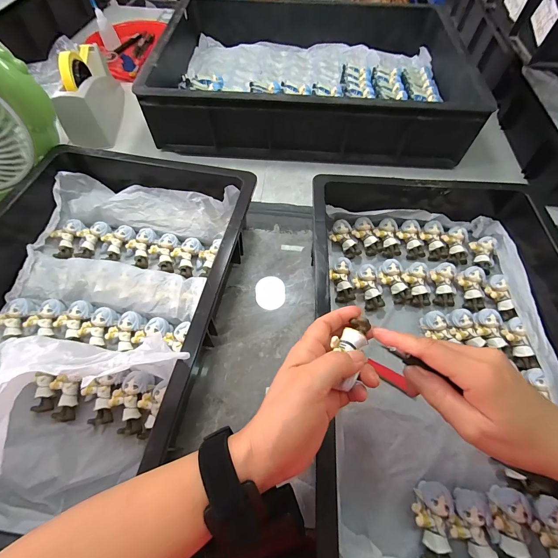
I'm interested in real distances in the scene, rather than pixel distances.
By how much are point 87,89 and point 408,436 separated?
0.713 m

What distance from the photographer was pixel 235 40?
70.1 cm

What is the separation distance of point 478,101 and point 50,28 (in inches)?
38.02

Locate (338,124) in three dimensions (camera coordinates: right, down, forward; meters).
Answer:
(0.102, -0.265, 0.499)

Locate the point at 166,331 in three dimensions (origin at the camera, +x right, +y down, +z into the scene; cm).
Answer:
(-13.6, 6.3, 36.5)

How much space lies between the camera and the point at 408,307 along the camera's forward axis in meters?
0.415

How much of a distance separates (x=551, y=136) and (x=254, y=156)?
48.9cm

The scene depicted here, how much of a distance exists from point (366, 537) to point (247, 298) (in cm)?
28.0

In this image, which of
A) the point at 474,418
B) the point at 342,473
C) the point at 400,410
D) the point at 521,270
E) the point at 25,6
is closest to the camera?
the point at 474,418

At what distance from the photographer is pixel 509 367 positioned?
0.704ft

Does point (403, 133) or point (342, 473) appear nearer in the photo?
point (342, 473)

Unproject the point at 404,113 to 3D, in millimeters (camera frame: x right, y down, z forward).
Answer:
(203, -268, 472)

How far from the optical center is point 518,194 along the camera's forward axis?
406mm

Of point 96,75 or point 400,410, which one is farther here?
point 96,75

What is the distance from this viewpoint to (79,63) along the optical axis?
0.521 metres

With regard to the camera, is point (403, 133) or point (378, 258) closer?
point (378, 258)

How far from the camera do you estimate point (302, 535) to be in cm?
23.6

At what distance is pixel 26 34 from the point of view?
65.3 centimetres

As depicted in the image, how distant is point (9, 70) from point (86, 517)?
1.585 ft

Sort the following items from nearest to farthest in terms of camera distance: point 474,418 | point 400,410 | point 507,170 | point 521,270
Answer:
point 474,418 → point 400,410 → point 521,270 → point 507,170

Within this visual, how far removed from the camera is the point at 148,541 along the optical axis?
0.230 metres

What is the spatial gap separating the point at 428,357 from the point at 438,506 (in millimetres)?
165

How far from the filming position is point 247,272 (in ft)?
1.436
